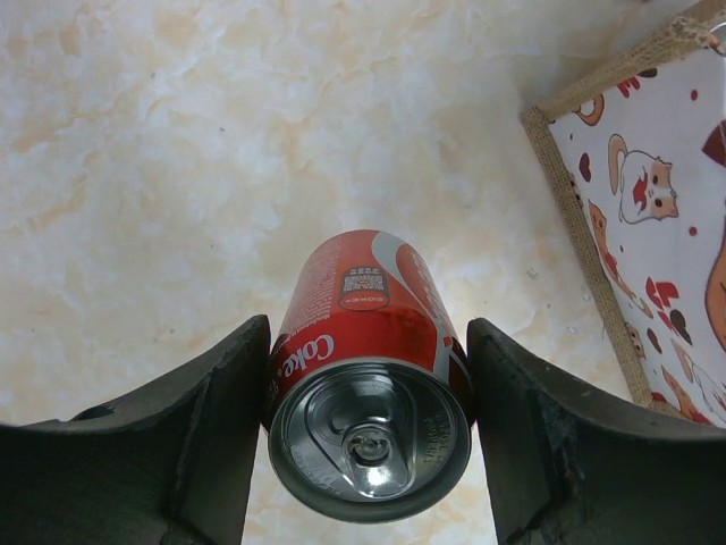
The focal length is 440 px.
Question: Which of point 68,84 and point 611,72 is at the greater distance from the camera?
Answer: Point 68,84

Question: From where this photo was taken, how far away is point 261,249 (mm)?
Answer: About 303 millimeters

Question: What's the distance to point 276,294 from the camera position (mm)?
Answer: About 305 millimeters

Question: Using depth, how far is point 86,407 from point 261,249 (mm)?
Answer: About 179 millimeters

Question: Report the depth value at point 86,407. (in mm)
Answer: About 323 millimeters

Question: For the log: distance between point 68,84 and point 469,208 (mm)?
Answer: About 283 millimeters

